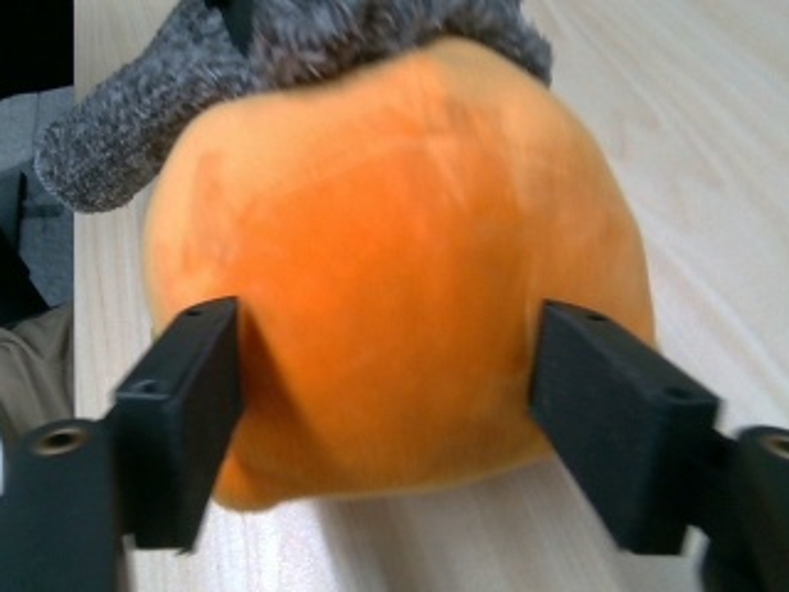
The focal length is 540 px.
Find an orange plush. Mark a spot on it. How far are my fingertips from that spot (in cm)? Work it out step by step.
Where the fingertips would meet: at (377, 327), depth ≈ 11.2 cm
Orange plush: at (388, 201), depth ≈ 10.3 cm
Ahead = object depth - fingertip depth = 10.3 - 11.2 = -0.9 cm
Right of the fingertips ≈ 0.1 cm
Down from the fingertips ≈ -2.5 cm
Straight-line distance = √(ahead² + right² + down²) = √((-0.9)² + 0.1² + (-2.5)²) = 2.7 cm
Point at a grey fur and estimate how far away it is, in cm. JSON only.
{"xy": [104, 146], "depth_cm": 15.5}
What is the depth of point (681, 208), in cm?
20.1
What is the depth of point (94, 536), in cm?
4.9
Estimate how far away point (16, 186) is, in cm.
131.8
